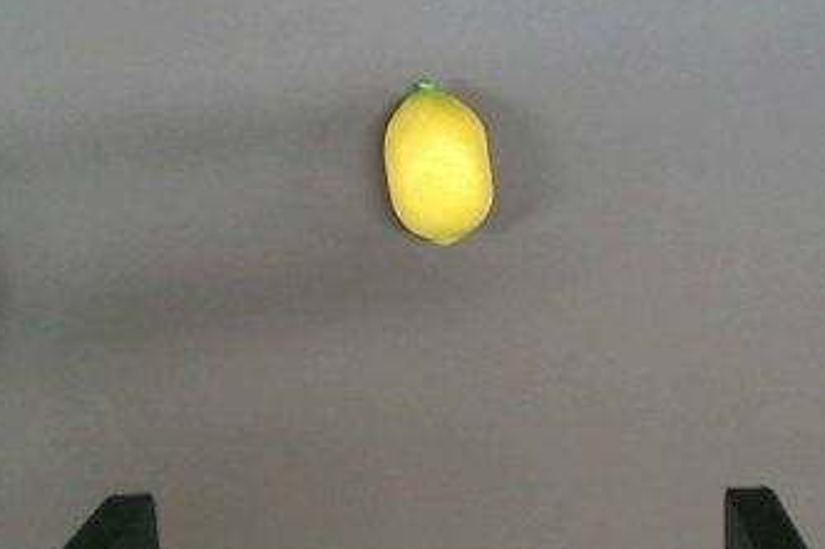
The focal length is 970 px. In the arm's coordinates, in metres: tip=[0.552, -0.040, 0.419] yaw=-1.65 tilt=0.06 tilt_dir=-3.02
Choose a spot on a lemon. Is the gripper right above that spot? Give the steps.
Lemon: pixel (438, 155)
Where the gripper would land: (473, 149)
Gap right in the picture ~ -0.019 m
Gap up in the picture ~ -0.003 m
Picture right, in the arm's axes = (cos(yaw), sin(yaw)) = (cos(-1.65), sin(-1.65)) = (-0.079, -0.997)
Picture up, in the arm's axes = (-sin(yaw), cos(yaw)) = (0.997, -0.079)
Move = gap right * picture right + gap up * picture up = -0.019 * (-0.079, -0.997) + (-0.003) * (0.997, -0.079) = (-0.001, 0.019) m
Goal = tip + move = (0.552, -0.040) + (-0.001, 0.019) = (0.551, -0.021) m
Distance to move = sqrt((-0.001)**2 + 0.019**2) = 0.019 m
Lined up (within 0.02 m)? 0.019 < 0.02, so yes
